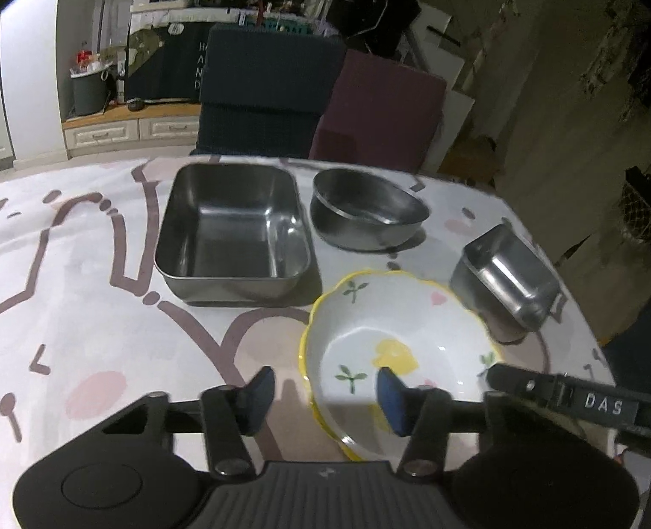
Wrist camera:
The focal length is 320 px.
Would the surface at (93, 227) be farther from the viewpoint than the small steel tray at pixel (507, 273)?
no
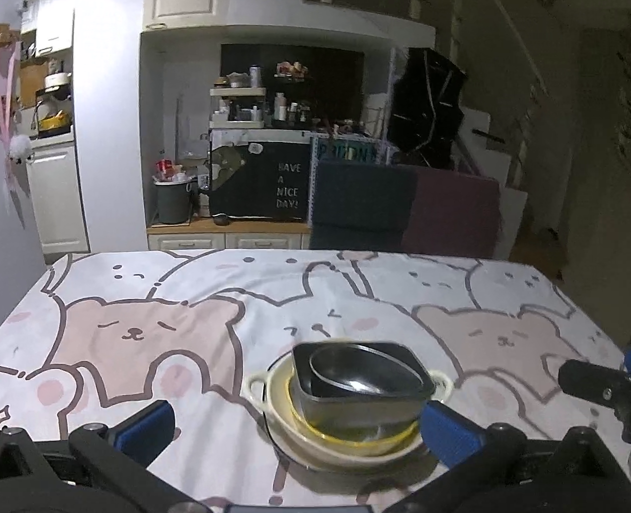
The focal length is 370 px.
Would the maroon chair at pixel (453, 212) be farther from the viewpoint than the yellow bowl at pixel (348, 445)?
yes
